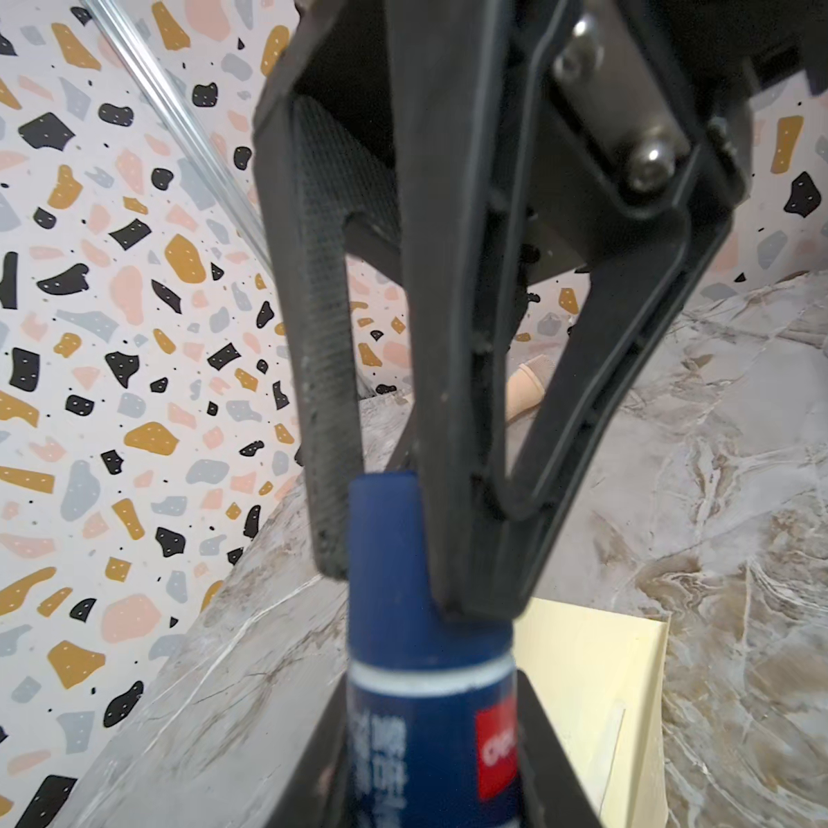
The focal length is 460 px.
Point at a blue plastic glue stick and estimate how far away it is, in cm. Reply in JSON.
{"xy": [433, 757], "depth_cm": 5.8}
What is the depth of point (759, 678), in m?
0.258
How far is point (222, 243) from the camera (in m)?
0.725
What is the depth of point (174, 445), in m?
0.629
